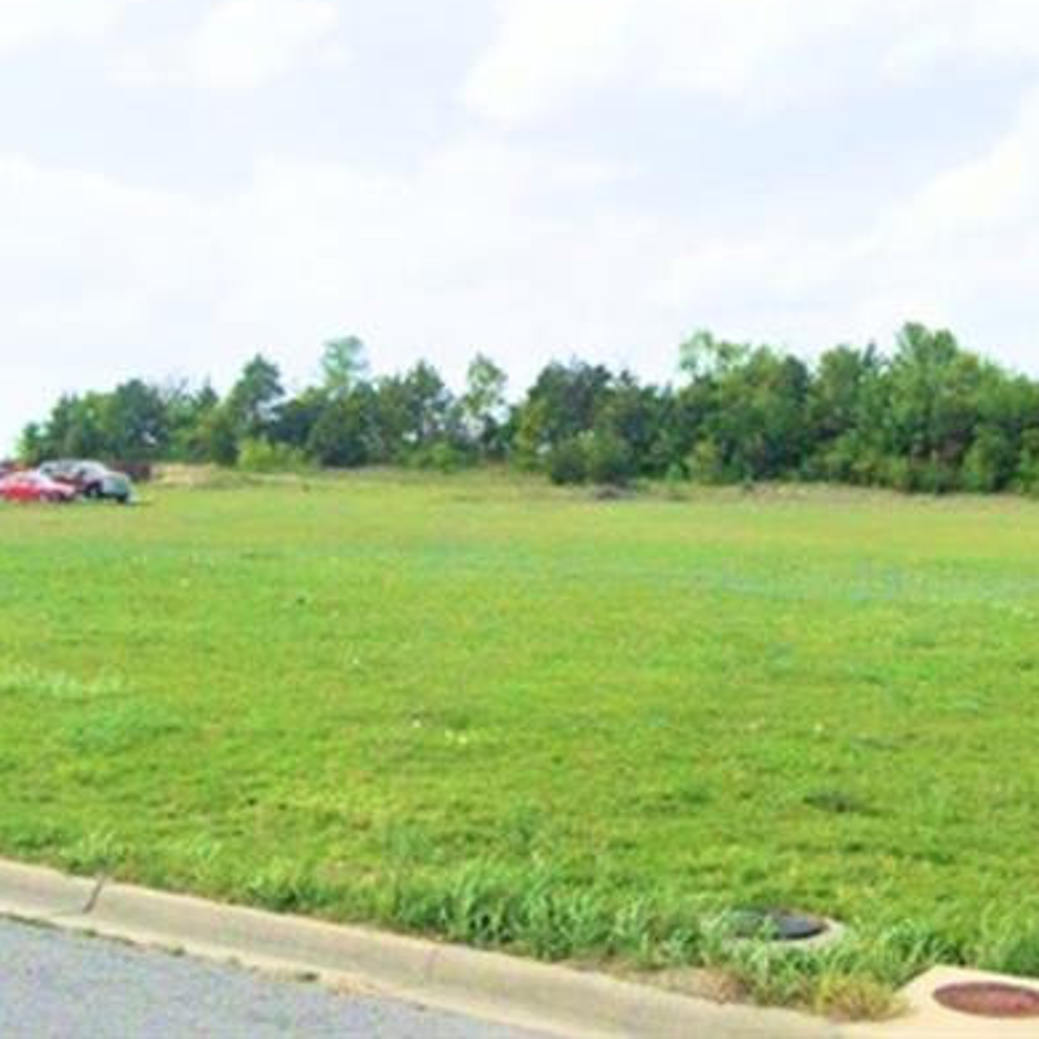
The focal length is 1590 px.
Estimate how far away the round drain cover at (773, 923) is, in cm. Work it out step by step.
Opposite edges: (725, 922), (834, 925)
Physical size ~ 37.3 cm
Apparent size = sqrt((834 - 725)**2 + (925 - 922)**2) = 109 px
Depth = focal length * physical size / apparent size = 1590 * 37.3 / 109 = 544.1 cm
